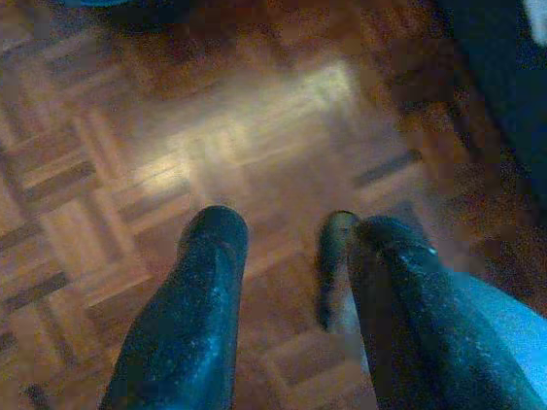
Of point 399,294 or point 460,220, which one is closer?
point 399,294

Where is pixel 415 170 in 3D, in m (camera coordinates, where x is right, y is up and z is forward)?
(0.227, 0.055, 0.636)

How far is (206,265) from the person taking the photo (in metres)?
0.068

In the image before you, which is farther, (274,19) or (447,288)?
(274,19)

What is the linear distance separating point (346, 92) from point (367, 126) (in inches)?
2.54

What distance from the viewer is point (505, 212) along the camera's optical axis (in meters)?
0.630

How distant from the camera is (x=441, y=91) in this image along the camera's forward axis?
2.071 feet

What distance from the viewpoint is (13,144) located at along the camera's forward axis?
2.135 feet

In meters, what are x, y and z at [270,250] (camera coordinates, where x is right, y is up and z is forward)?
(-0.005, -0.072, 0.632)

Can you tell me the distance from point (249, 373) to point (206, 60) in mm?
511

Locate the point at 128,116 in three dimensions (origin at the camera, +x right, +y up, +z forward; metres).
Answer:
(-0.236, 0.144, 0.641)

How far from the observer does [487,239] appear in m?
0.632

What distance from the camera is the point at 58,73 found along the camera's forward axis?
0.647 metres

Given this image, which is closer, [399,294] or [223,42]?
[399,294]

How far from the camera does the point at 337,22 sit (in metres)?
0.632

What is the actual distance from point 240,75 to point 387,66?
0.235m

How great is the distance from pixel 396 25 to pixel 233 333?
676mm

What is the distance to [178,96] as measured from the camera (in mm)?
638

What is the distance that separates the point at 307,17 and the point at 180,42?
8.23 inches

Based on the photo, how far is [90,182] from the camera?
64.3 cm

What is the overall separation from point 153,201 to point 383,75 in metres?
0.420
